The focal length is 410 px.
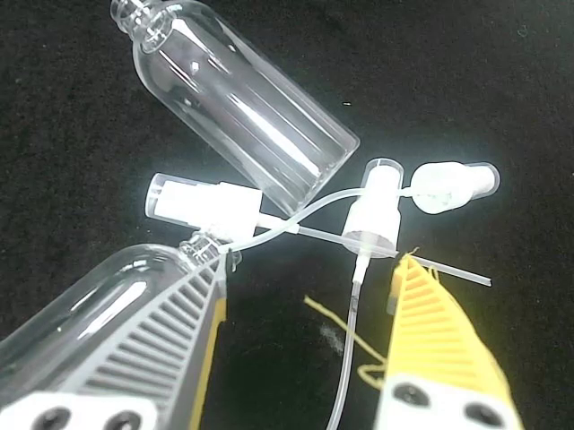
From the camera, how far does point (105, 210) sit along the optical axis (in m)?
0.167

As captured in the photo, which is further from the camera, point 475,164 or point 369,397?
point 475,164

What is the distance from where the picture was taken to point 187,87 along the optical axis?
16.9 cm

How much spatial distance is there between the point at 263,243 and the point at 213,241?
29 millimetres

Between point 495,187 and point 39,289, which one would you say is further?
point 495,187

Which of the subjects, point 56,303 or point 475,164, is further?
point 475,164

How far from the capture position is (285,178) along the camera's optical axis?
0.540ft

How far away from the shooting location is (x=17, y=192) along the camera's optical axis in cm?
16.1

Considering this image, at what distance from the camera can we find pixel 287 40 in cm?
22.5

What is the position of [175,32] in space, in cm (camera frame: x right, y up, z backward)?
(-4.1, 7.2, -16.6)

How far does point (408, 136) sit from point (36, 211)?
0.180 metres

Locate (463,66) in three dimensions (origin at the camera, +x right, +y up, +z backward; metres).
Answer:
(0.115, 0.089, -0.252)

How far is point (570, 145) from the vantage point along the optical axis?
0.248m

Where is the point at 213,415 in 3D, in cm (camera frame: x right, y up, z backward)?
(-2.3, -7.4, -14.9)

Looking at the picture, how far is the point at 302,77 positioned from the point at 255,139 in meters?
0.071

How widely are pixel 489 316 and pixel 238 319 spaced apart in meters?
0.118

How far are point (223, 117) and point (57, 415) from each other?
0.124m

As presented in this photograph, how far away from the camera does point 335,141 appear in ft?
0.536

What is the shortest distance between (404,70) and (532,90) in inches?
3.52

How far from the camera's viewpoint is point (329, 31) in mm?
236

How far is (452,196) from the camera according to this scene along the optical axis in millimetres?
192
